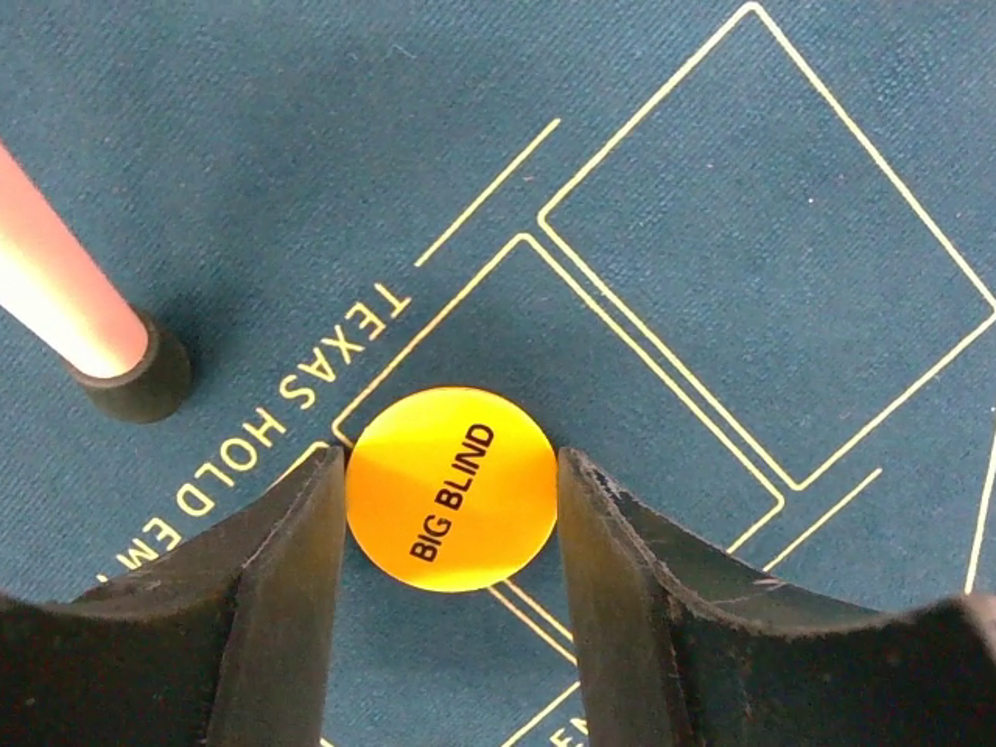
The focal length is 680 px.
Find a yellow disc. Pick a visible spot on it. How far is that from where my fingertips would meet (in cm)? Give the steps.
Where the fingertips would meet: at (450, 502), depth ≈ 14.8 cm
Yellow disc: at (453, 459), depth ≈ 14.6 cm
Ahead = object depth − fingertip depth = 14.6 − 14.8 = -0.2 cm
Right of the fingertips ≈ 0.1 cm
Down from the fingertips ≈ -1.0 cm
Straight-line distance = √(ahead² + right² + down²) = √((-0.2)² + 0.1² + (-1.0)²) = 1.0 cm
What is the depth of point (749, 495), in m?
0.157
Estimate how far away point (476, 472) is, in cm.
14.6
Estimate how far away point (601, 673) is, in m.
0.101
